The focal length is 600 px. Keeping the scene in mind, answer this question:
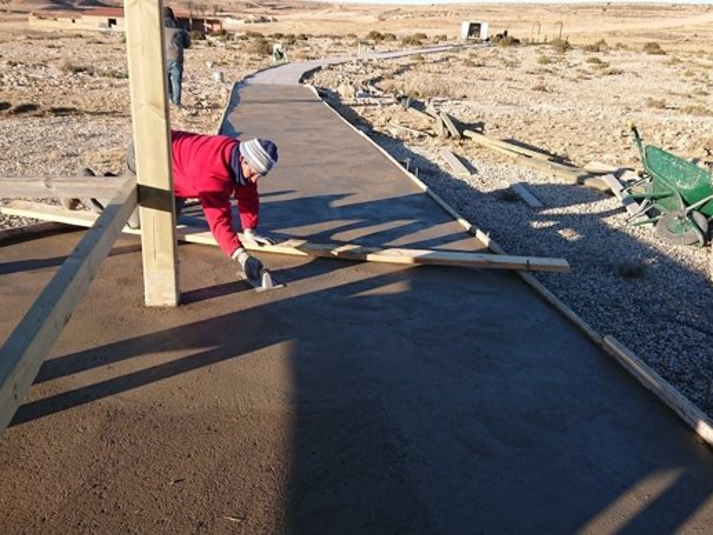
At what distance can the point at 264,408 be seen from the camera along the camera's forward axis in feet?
10.5

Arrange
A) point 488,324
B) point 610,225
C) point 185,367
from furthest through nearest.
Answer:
point 610,225, point 488,324, point 185,367

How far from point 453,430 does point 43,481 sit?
1.89 m

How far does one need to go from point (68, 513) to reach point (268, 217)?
405 cm

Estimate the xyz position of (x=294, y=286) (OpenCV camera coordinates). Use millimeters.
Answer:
(-466, 141, 4603)

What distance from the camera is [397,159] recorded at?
37.8 ft

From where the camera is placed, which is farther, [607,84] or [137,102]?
[607,84]

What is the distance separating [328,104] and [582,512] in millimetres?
14650

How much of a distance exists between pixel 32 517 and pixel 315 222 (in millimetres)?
4056

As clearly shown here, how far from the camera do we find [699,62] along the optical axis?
3644 centimetres

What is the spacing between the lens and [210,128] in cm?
1299

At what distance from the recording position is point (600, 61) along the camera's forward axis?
34534mm

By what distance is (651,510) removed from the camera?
8.65ft

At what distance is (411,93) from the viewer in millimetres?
20170

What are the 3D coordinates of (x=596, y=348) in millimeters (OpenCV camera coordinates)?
(1632, 549, 3995)

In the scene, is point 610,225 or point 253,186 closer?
point 253,186

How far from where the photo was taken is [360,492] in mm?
2663

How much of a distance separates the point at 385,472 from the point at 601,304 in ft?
12.6

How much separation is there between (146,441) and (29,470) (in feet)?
1.58

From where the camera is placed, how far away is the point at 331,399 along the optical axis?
330 centimetres

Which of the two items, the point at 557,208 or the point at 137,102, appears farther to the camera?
the point at 557,208

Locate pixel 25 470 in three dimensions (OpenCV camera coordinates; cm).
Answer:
(-144, 89, 273)

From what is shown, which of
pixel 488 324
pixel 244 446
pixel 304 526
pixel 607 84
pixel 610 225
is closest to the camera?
pixel 304 526
